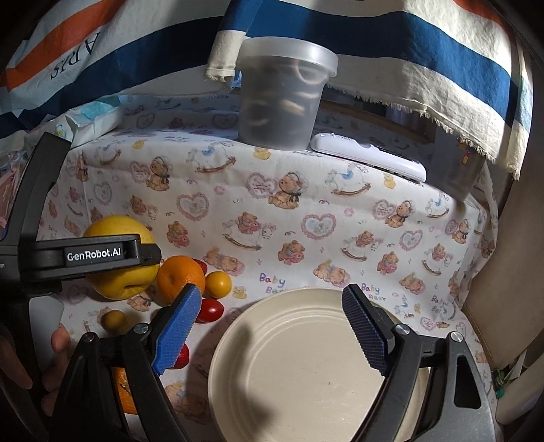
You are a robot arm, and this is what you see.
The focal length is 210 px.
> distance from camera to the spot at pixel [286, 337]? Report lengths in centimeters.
About 17.0 cm.
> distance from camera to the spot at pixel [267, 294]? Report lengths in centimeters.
About 22.3 cm.
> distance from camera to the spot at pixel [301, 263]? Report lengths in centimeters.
About 24.0 cm.
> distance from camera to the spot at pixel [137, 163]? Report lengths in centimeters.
About 17.7 cm.
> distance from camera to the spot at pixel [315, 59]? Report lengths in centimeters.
About 13.1 cm.
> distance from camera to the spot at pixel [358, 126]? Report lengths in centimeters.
About 29.3 cm.
